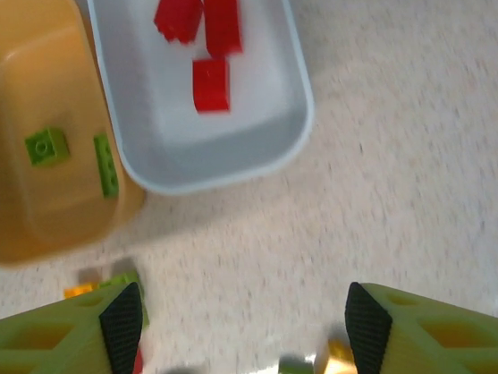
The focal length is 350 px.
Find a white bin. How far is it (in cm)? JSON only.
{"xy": [246, 122], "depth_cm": 33.4}
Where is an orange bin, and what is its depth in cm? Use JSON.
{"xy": [30, 69], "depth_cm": 37.9}
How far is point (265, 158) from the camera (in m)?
0.276
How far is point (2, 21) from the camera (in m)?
0.340
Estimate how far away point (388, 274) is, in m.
0.307
